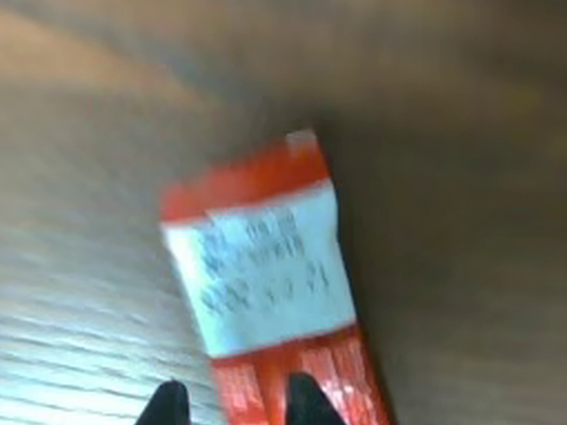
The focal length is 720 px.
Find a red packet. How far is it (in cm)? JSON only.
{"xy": [250, 216], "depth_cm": 13.4}
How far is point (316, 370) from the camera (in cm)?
13.3
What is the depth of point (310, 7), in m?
0.143
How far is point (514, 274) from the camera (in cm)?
13.7
